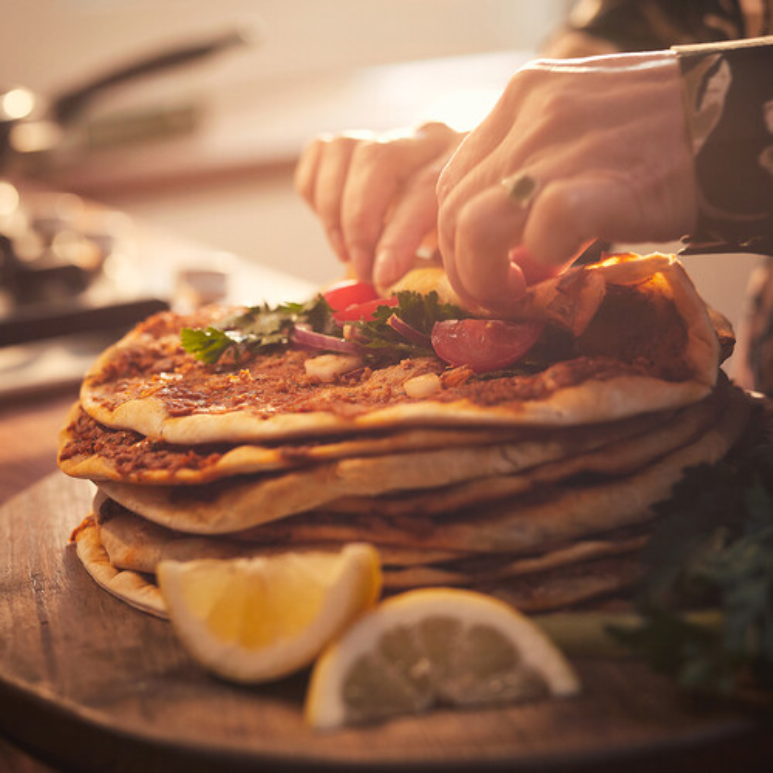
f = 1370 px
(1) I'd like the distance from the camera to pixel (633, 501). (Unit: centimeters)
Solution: The range from the camera to pixel (633, 501) is 41.5 centimeters.
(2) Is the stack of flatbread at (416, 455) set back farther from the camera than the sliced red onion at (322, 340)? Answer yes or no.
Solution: No
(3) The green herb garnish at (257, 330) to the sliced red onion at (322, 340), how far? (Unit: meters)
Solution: The estimated distance from the sliced red onion at (322, 340) to the green herb garnish at (257, 330) is 0.038 meters.
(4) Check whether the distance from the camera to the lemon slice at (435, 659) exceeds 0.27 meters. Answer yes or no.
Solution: Yes
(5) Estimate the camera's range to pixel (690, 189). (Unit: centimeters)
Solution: Pixel (690, 189) has a depth from the camera of 42.2 centimeters.
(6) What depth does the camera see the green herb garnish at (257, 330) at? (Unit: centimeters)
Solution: The range from the camera to the green herb garnish at (257, 330) is 52.5 centimeters.
